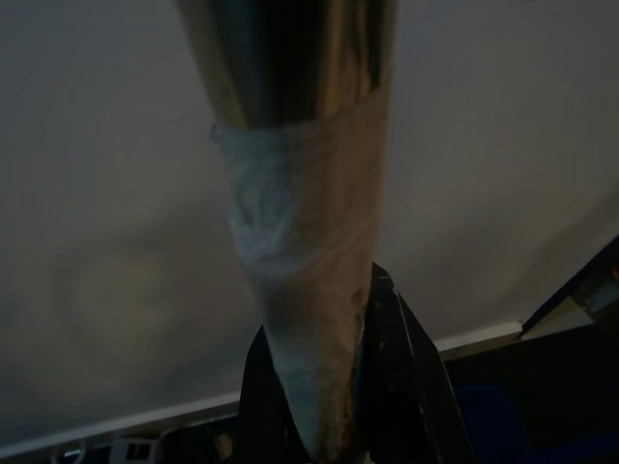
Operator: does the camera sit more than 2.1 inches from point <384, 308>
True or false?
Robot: True
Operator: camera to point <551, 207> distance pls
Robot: ~16.5 inches
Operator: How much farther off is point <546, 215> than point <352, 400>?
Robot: ~14.4 inches
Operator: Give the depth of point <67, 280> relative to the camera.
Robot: ~12.8 inches
